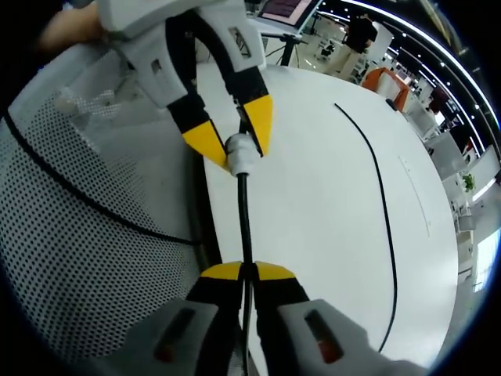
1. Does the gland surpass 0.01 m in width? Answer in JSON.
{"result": true}
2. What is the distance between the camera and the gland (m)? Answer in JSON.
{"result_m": 0.10}
